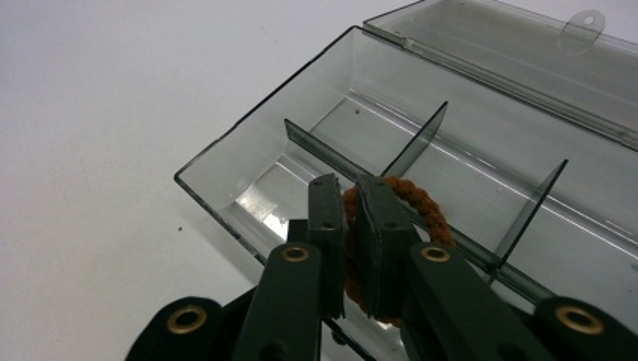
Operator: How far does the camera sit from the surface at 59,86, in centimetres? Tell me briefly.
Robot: Estimated at 24.5 centimeters.
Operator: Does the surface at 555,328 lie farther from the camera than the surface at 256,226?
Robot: No
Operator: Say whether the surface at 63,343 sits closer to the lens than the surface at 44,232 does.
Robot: Yes
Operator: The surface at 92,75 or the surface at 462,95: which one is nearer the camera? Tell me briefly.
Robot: The surface at 462,95, it seems.
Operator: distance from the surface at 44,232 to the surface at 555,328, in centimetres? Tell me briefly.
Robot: Best guess: 22.9 centimeters.
